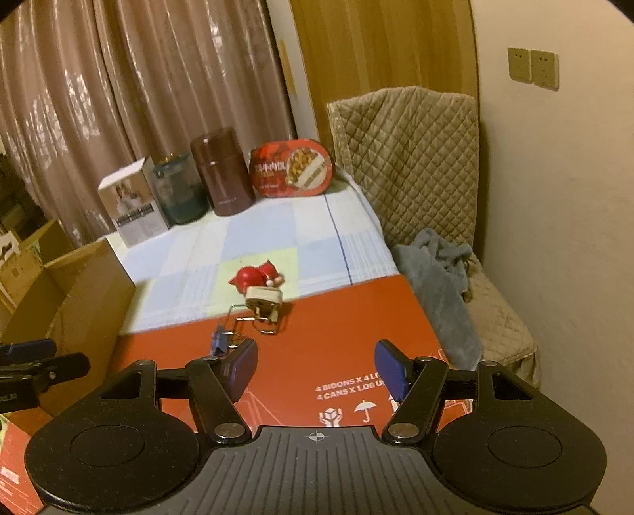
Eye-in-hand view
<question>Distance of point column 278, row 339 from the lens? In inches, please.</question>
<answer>Approximately 15.0 in.</answer>
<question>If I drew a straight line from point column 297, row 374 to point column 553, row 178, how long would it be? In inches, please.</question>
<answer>Approximately 27.9 in.</answer>
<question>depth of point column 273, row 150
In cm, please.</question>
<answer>Approximately 63.7 cm.</answer>
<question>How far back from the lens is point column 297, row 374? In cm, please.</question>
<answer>Approximately 33.7 cm.</answer>
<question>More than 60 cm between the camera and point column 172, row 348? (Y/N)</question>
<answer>N.</answer>
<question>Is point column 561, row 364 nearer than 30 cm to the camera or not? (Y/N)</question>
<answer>N.</answer>
